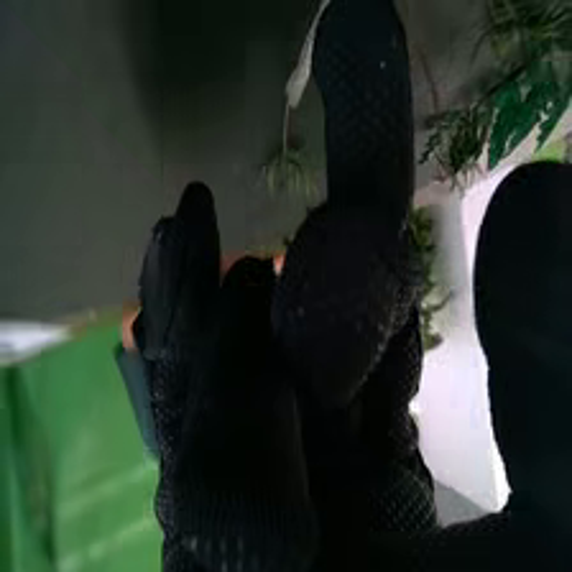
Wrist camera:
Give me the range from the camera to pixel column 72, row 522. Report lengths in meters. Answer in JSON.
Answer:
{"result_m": 1.14}
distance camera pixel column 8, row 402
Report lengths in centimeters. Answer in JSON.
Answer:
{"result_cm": 114}
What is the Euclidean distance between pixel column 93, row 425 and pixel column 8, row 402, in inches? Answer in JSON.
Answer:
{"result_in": 12}
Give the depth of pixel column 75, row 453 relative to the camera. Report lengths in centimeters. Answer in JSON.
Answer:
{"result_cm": 116}
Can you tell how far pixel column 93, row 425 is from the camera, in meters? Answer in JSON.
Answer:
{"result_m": 1.18}
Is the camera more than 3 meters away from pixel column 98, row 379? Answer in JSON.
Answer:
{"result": false}
